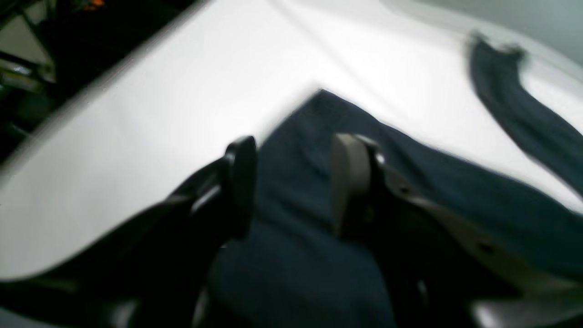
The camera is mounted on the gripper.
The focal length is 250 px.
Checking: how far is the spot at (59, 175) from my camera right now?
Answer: Approx. 22.7 cm.
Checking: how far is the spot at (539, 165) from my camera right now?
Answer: Approx. 26.3 cm.
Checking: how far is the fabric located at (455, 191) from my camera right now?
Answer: Approx. 23.4 cm.
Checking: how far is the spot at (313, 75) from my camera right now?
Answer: Approx. 31.8 cm.
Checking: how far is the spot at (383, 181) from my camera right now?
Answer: Approx. 8.4 cm.
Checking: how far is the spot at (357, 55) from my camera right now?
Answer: Approx. 34.6 cm.
